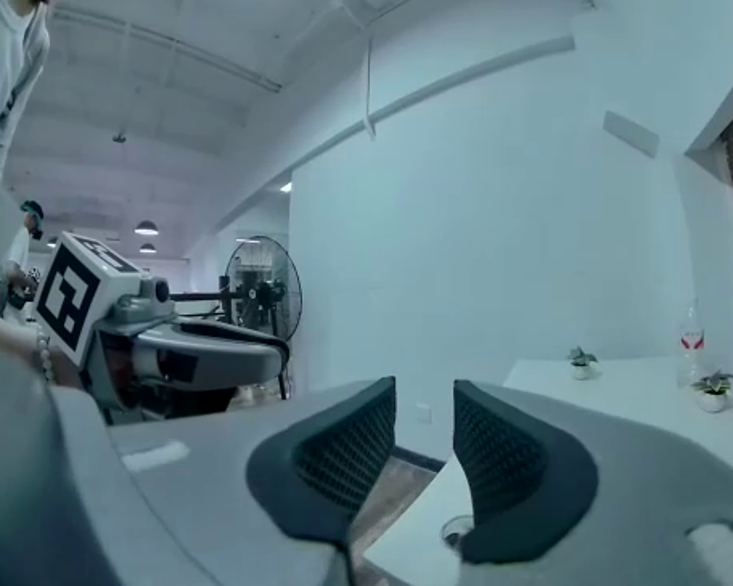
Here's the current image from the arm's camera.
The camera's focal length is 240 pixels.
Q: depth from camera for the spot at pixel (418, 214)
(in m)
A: 1.125 metres
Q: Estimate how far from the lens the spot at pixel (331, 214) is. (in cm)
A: 161.4 centimetres
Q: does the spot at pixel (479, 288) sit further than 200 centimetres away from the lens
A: No
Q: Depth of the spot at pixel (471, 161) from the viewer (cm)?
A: 90.5 centimetres
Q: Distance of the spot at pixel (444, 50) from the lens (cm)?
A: 87.6 centimetres
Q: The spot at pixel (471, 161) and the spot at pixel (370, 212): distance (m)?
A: 0.637 metres
